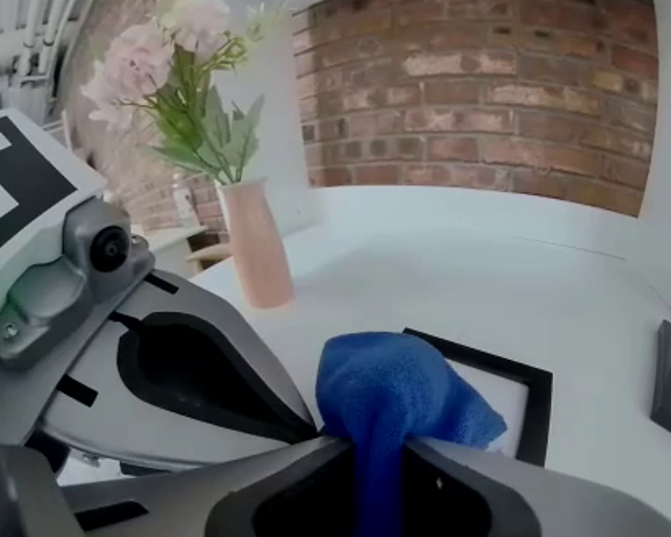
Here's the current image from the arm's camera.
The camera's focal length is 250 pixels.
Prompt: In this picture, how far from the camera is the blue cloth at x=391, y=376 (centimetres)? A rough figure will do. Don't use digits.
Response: ten centimetres

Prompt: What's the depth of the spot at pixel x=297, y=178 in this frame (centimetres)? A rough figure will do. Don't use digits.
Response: fifty-eight centimetres

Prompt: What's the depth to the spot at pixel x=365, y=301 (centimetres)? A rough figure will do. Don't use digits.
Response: twenty-six centimetres

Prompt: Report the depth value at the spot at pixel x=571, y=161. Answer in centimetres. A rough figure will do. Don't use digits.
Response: thirty-five centimetres

